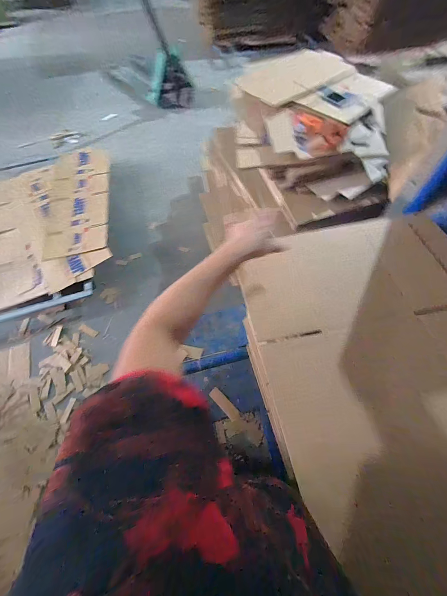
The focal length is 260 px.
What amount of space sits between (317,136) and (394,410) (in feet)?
4.246

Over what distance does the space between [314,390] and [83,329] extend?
4.976ft

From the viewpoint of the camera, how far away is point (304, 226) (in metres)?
1.375

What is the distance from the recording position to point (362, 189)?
1307 mm

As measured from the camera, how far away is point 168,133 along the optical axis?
2169 mm

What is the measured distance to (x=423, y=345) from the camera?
45.6 cm

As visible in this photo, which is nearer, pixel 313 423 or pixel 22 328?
pixel 313 423

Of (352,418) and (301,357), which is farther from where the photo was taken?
(301,357)

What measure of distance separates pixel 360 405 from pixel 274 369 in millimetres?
160

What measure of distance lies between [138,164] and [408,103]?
1.844 metres

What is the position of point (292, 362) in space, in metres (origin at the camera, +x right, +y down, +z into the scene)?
(0.137, 0.130, 0.516)

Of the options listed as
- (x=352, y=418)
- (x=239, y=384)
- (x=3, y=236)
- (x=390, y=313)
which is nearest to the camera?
(x=352, y=418)

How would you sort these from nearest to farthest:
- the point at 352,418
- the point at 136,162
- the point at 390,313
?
the point at 352,418, the point at 390,313, the point at 136,162

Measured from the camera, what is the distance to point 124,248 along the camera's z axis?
1.834 meters

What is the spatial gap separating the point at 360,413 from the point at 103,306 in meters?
1.584

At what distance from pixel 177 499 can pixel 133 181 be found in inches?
82.30

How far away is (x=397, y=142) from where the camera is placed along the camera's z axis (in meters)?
1.697

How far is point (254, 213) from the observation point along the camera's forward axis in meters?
1.550

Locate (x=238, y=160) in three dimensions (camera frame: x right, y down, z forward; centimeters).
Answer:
(8.5, -79.9, 150.0)

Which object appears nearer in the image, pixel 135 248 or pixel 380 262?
pixel 380 262

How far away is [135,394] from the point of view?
0.208 meters

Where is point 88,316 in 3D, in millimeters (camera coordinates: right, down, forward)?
(-851, 117, 1633)

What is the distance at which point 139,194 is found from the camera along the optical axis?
1906 millimetres
